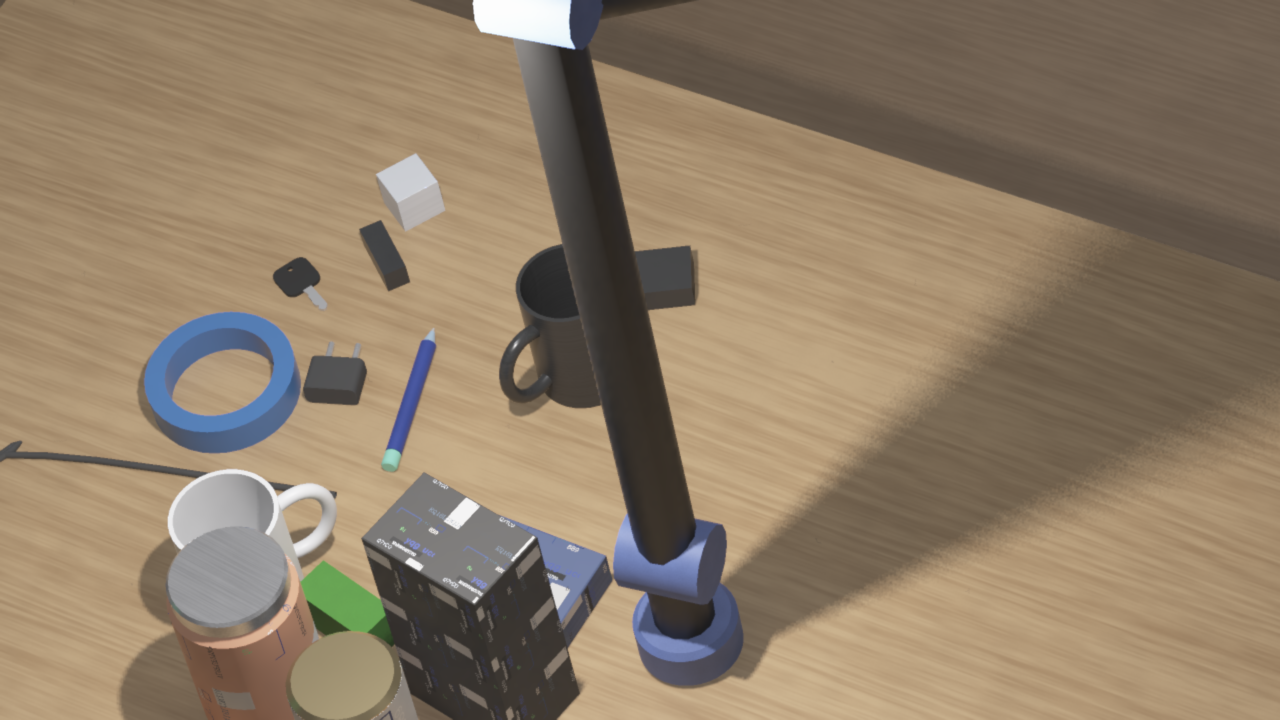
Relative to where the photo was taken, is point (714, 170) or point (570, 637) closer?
point (570, 637)

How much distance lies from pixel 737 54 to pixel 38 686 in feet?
4.41

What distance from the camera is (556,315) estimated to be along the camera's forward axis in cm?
348.2

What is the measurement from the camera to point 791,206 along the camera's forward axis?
354.9 cm

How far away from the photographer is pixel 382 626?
3344 mm

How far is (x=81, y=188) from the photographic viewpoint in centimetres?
365.6

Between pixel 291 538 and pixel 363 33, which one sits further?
pixel 363 33

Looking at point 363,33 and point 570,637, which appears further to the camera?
point 363,33

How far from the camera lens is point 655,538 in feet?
10.52

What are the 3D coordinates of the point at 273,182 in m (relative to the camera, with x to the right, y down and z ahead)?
(-0.259, -0.126, 3.633)

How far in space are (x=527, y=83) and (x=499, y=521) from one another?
1.318 feet

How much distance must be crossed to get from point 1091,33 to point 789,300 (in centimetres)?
107.2

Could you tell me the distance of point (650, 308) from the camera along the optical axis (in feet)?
11.51

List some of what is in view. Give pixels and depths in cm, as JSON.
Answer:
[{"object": "marker", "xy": [409, 403], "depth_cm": 347.6}, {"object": "key", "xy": [299, 281], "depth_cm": 356.8}]

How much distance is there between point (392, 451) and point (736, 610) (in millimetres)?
290

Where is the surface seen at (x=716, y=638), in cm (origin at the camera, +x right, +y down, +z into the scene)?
(4.9, 17.8, 328.8)

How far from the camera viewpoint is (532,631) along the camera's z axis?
3.23 metres

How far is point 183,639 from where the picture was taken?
10.680 feet
